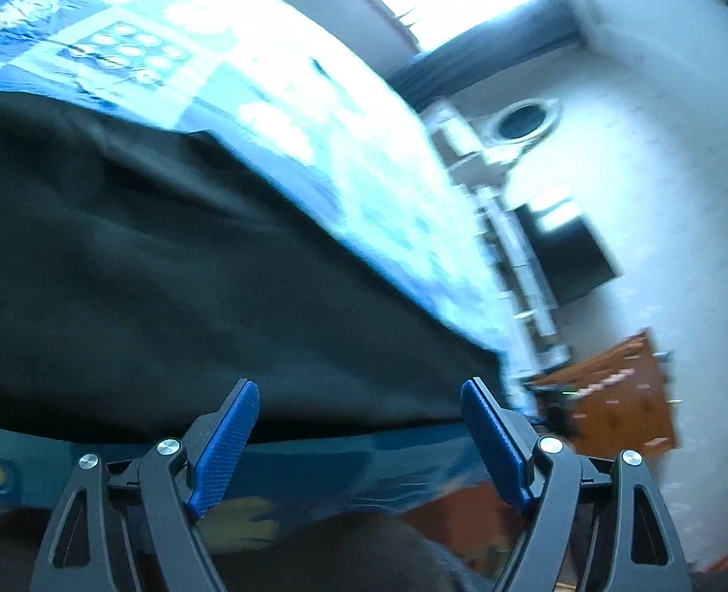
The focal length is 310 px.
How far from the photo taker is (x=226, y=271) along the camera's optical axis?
206 millimetres

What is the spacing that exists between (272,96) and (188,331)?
40.9 cm

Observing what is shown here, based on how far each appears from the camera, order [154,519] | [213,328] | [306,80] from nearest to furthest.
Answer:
[154,519], [213,328], [306,80]

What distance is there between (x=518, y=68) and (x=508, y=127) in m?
1.033

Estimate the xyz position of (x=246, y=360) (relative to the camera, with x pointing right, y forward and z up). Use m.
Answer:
(-0.076, 0.191, -0.042)

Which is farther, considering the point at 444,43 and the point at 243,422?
the point at 444,43

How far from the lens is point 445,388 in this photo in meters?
0.394

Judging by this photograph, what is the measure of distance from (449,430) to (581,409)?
1.340m

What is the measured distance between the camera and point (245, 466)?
161mm

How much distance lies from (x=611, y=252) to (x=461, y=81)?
7.398ft

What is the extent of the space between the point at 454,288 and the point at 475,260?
379 mm

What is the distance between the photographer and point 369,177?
21.11 inches

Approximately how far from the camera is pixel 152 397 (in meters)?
0.129

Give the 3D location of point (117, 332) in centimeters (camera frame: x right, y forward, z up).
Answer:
(-13.0, 12.6, -1.9)

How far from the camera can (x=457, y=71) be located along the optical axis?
248.2cm

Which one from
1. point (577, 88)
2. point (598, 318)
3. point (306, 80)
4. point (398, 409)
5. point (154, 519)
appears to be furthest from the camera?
point (577, 88)

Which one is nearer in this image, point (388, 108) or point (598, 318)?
point (388, 108)

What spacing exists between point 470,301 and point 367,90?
0.900 m

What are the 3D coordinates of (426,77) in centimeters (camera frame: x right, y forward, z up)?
(63.9, 253.6, 219.3)

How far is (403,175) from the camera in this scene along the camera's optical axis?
2.415ft

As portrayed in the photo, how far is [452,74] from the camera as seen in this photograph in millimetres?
2515

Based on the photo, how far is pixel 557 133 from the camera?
2.136 meters

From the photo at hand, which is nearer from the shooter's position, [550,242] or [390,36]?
[550,242]
